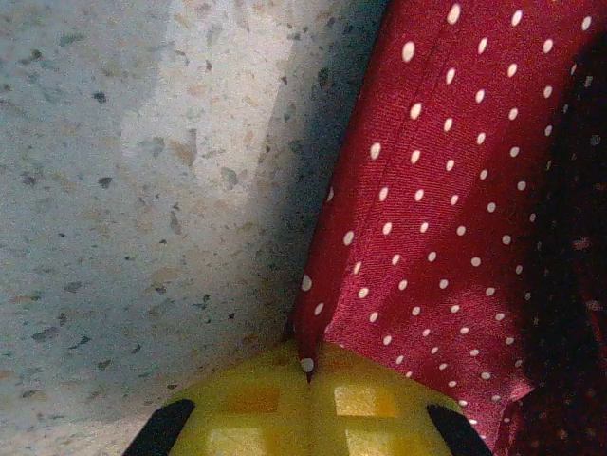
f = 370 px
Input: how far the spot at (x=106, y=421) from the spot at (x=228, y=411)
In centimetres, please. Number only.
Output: 3
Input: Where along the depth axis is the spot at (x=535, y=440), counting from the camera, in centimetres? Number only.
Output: 13
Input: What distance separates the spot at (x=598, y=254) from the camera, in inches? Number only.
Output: 4
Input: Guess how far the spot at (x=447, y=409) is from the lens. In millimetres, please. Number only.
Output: 60
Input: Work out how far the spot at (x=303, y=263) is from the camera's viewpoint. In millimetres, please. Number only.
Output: 86
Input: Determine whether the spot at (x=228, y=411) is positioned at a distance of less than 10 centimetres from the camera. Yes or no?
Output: yes
